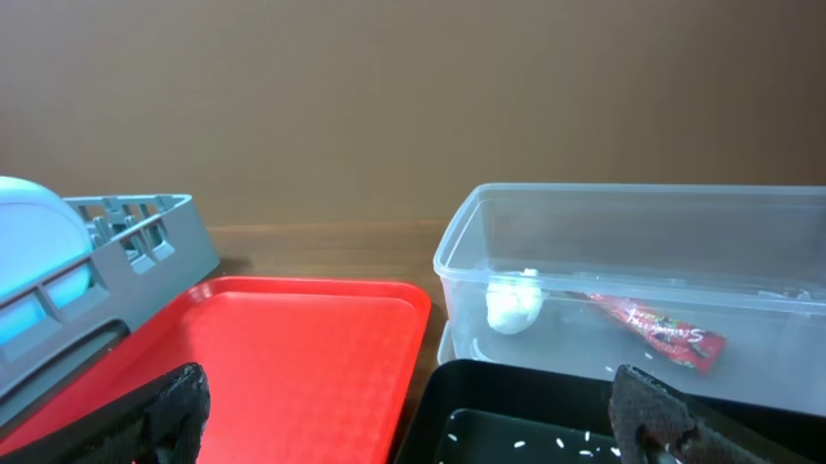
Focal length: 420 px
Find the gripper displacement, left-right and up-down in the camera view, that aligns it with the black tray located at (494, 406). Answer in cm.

right 6.1, down 16.8

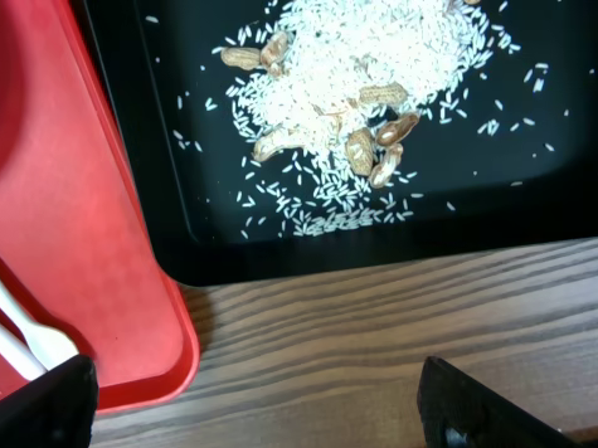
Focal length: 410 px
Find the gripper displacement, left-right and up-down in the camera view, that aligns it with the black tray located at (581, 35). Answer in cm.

right 16.3, up 7.4

